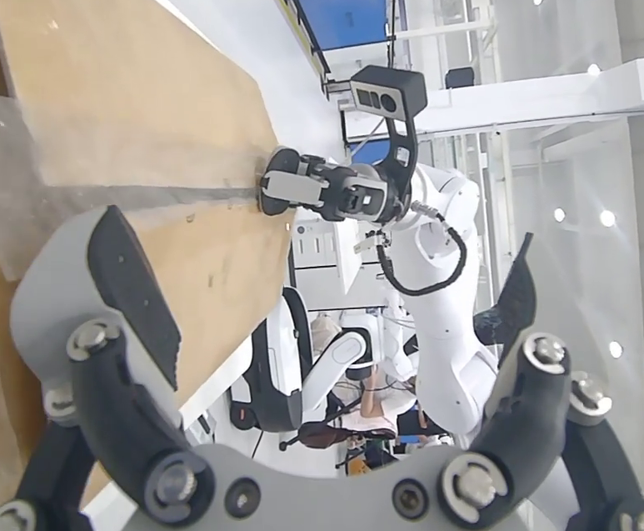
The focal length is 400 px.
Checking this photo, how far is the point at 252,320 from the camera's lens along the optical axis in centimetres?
35.5

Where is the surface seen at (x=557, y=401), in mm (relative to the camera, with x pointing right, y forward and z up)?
(44, 75, -25)

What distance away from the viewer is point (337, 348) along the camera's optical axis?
2.041 meters

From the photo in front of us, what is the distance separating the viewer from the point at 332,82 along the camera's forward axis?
538.3 cm

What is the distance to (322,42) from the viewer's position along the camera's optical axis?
449.5cm

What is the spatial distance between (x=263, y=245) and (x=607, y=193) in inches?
237.12

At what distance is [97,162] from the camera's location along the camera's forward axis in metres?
0.144

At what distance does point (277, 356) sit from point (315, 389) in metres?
0.277

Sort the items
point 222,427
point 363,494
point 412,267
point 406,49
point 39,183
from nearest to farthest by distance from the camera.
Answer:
point 363,494, point 39,183, point 412,267, point 222,427, point 406,49

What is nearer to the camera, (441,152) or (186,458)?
(186,458)

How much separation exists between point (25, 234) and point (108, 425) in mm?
87

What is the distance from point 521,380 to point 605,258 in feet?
20.899

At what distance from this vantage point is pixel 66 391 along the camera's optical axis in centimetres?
8.3

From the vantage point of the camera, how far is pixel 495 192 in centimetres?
644.7

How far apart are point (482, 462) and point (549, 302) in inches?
1.90

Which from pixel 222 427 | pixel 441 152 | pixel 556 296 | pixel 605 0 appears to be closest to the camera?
pixel 556 296

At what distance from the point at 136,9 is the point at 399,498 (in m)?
0.241

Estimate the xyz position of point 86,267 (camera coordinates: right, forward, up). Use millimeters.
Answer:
(-52, 87, 0)

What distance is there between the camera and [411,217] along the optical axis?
40.9 centimetres

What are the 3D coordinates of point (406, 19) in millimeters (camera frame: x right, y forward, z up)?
(1197, 5245, 3485)

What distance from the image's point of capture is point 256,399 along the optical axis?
197.6 cm

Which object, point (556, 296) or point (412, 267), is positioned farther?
point (412, 267)
